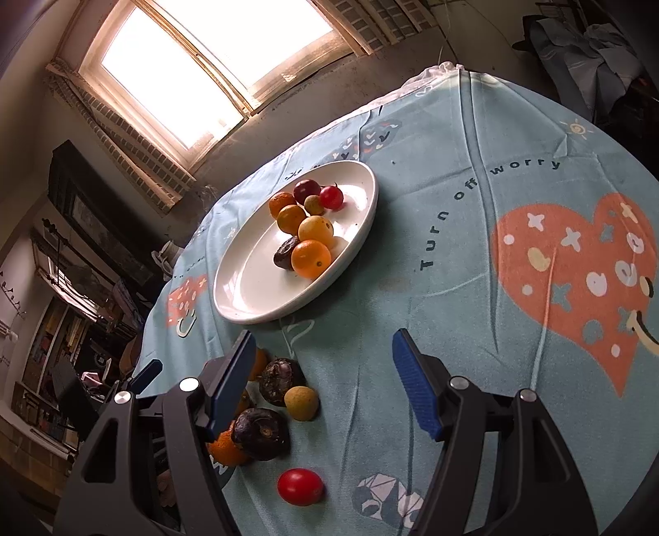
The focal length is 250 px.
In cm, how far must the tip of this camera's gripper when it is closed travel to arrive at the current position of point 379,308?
7.4

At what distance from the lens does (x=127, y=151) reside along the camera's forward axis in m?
0.92

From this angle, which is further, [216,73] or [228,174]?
[228,174]

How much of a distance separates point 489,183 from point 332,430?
232 millimetres

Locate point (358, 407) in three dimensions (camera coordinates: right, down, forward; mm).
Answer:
(22, 95, 153)

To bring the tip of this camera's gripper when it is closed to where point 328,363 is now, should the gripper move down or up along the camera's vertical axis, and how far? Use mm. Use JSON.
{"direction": "down", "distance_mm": 38}

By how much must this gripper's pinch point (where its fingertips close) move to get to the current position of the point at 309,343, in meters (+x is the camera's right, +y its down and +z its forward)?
(-0.016, 0.028, 0.084)

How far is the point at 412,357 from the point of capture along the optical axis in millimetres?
93

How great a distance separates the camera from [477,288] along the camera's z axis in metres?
0.14

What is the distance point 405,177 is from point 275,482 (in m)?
0.32

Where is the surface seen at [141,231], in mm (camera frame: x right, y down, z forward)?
(-1265, -253, 1392)

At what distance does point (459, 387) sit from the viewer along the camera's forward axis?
0.227 ft

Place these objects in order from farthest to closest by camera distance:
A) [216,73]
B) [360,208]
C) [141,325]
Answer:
[141,325] > [216,73] > [360,208]

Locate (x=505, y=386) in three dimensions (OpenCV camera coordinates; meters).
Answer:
(0.096, 0.063, 0.099)

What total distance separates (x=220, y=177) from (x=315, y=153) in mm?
913

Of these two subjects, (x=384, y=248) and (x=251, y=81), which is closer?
(x=384, y=248)

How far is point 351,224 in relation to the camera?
27.6 centimetres

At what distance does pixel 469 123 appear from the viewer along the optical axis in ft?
0.77

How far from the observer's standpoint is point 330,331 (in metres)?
0.21

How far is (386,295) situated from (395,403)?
0.278 ft

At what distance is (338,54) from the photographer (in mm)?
734

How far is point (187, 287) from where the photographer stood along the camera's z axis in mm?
485

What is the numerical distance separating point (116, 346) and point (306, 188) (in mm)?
3652

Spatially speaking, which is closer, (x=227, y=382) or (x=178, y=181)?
(x=227, y=382)

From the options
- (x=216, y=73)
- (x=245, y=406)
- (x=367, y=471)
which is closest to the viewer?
(x=367, y=471)

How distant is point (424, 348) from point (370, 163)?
248mm

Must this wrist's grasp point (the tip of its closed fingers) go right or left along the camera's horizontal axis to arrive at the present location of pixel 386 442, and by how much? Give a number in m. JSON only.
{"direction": "right", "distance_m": 0.036}
